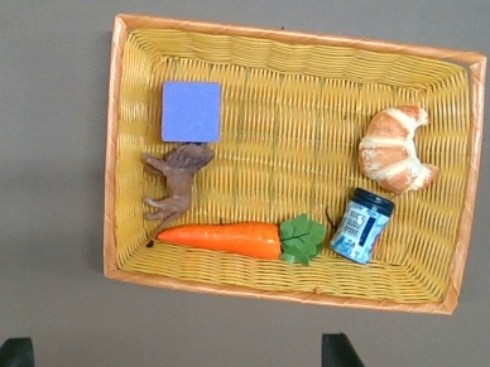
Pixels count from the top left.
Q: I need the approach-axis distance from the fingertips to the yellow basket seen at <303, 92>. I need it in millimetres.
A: 418 millimetres
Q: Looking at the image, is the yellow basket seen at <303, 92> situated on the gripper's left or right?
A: right
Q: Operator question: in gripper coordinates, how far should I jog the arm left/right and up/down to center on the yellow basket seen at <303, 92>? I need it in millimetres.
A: 121 millimetres right, 96 millimetres up
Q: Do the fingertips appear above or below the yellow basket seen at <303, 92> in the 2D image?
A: below
